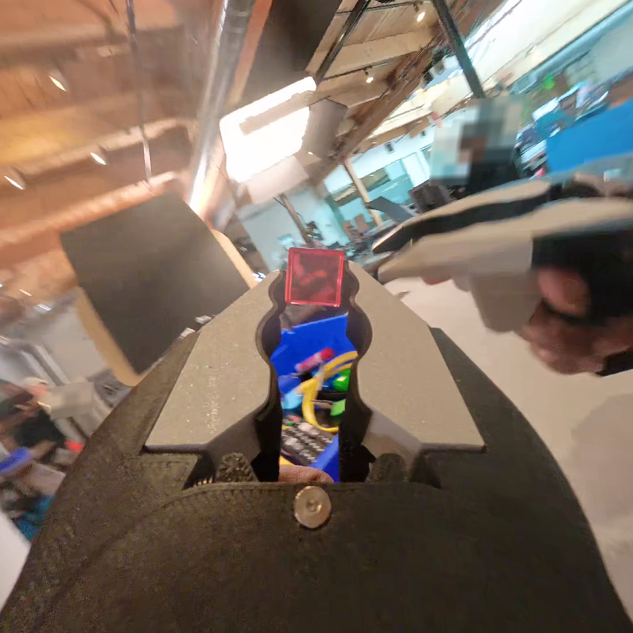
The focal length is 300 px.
Prompt: What's the depth to pixel (252, 162)? Report lengths in cm.
Response: Pixel (252, 162) has a depth from the camera of 73 centimeters.

Prompt: Which of these two is further from the camera: the grey table at (581, 434), pixel (562, 63)?
Response: Given the grey table at (581, 434) and pixel (562, 63), the farther one from the lens is pixel (562, 63).

Prompt: Let me know the depth of pixel (534, 0). Report lengths in cm.
Response: The camera sees pixel (534, 0) at a depth of 426 centimeters.

Prompt: Give me the range from the camera to pixel (209, 36). Report lengths in cm.
Response: In camera coordinates, pixel (209, 36) has a depth of 213 centimeters.

Prompt: Is it pixel (632, 523) or pixel (5, 33) that's farther from the camera?
Response: Of pixel (632, 523) and pixel (5, 33), the more distant from the viewpoint is pixel (5, 33).

